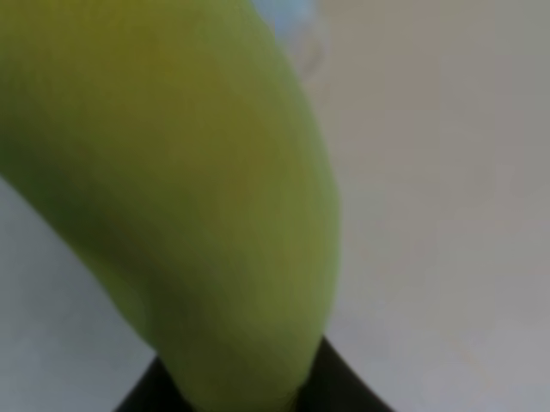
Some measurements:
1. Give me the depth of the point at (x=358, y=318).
31.8 cm
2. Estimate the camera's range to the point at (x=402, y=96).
29.4 cm
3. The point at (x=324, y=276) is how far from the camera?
29.8 cm
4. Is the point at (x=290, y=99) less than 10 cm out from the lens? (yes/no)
no
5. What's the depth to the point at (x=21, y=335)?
30.6 cm
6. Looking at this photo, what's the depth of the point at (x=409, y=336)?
32.2 cm
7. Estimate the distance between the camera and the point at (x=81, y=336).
30.9 cm
